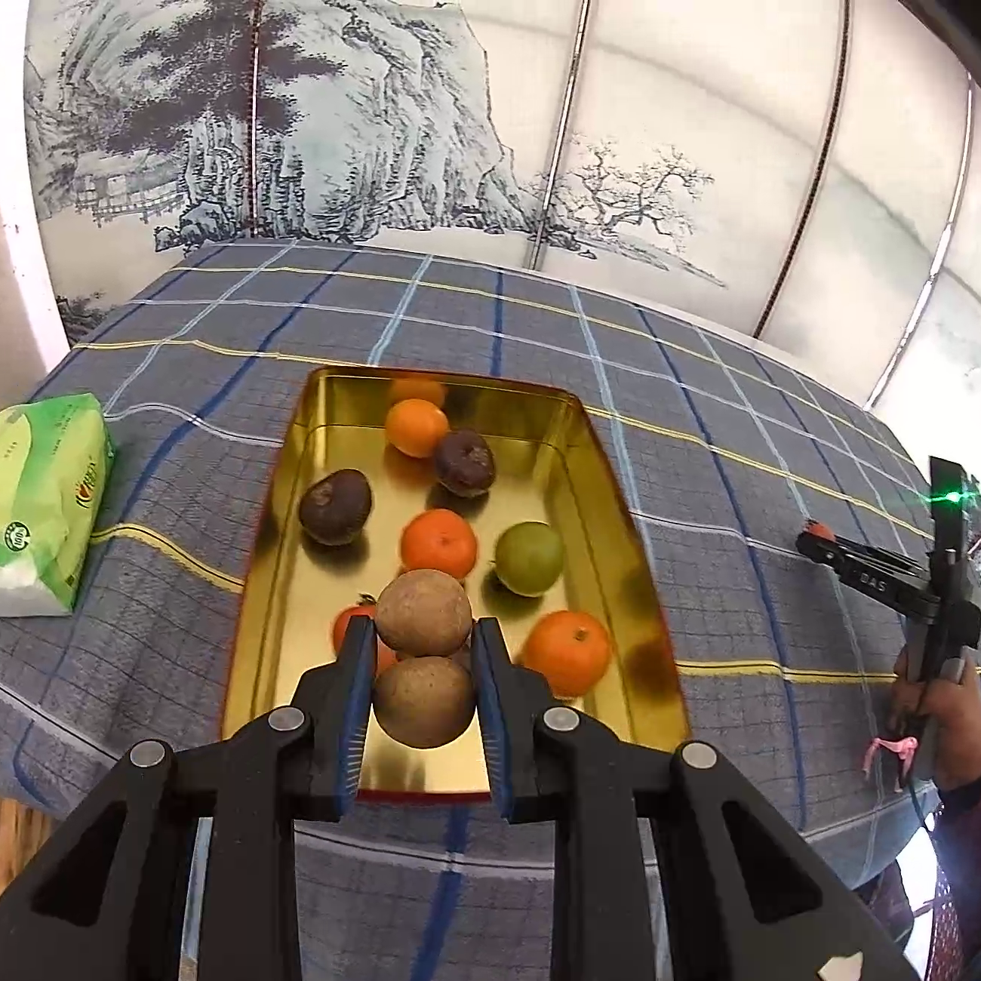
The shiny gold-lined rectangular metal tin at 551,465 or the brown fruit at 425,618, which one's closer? brown fruit
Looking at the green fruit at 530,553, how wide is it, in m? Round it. 0.03
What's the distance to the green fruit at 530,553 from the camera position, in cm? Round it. 22
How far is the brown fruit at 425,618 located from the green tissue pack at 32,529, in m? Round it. 0.21
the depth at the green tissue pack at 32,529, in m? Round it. 0.18
